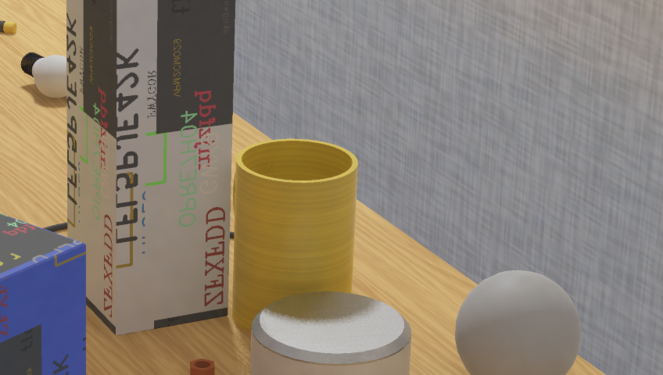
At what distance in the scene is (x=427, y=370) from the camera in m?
1.192

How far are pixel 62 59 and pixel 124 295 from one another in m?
0.394

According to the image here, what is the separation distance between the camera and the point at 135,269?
120.7 centimetres

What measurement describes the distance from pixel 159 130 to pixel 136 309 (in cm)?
10.5

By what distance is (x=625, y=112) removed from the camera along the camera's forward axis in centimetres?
152.5

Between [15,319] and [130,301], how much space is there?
12.04 inches

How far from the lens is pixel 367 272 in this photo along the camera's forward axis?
1.312m

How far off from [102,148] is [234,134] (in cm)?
33.4

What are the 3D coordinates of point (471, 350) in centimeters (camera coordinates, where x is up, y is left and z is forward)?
(-8.5, -7.3, 114.3)

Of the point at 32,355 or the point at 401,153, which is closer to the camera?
the point at 32,355

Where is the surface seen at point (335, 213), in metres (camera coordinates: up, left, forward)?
(-0.014, -0.002, 1.200)

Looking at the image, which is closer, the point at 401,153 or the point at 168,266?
the point at 168,266

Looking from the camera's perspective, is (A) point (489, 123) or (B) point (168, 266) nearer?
(B) point (168, 266)

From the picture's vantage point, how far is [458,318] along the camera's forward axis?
115.8 centimetres

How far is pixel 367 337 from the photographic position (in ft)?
3.762

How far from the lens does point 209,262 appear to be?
4.029 ft

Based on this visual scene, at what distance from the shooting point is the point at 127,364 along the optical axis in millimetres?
1185

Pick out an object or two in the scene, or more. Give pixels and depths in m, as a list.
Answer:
- can (330, 337): 1.146 m
- mug (292, 223): 1.193 m
